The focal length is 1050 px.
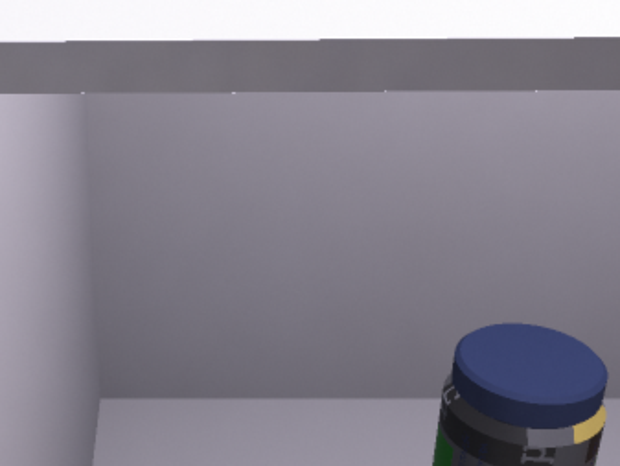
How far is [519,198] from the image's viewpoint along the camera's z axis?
22.95 inches

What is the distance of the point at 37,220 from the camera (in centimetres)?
34.7

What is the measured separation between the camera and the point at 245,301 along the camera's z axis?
593 millimetres

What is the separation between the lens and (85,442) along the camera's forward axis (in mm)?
515

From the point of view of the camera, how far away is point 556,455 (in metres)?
0.420
